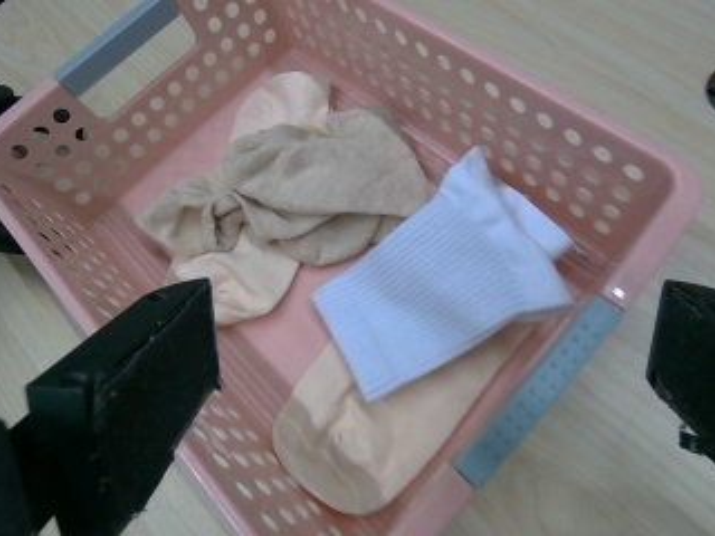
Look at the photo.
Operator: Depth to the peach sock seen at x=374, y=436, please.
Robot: 0.238 m.
